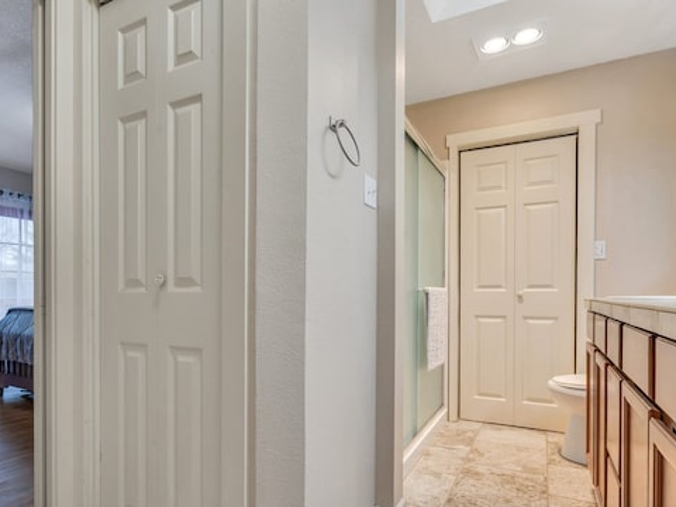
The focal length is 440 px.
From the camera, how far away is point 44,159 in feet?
4.90

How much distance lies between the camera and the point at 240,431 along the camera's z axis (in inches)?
48.1

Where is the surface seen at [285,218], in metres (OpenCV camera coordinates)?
(-0.14, -0.09, 1.15)

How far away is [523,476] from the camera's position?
222 centimetres

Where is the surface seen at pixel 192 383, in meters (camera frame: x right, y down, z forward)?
(-0.45, 0.40, 1.33)

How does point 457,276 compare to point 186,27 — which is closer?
point 186,27

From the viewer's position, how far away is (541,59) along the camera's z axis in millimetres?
2749

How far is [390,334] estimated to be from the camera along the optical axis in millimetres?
1653

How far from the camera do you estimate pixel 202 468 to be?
4.28 ft

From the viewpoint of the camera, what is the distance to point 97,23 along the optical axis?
1.55 m

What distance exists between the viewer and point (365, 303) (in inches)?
61.1

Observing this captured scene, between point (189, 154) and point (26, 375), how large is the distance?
3567mm

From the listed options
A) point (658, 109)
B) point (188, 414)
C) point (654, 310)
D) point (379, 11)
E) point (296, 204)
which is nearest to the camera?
point (654, 310)

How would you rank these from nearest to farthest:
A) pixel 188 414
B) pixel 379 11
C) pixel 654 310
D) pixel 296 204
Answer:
pixel 654 310
pixel 296 204
pixel 188 414
pixel 379 11

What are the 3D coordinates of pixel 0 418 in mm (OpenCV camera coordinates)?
(-2583, 1267, 3192)

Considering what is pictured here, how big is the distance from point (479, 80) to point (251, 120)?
228 cm

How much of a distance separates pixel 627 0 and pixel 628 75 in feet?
2.09

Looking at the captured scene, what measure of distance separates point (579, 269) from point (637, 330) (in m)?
1.92

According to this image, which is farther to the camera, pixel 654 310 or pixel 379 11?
pixel 379 11

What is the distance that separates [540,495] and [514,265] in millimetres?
1463

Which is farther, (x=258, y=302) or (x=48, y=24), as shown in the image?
(x=48, y=24)

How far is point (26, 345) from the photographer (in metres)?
3.71

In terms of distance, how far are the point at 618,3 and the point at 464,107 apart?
108cm
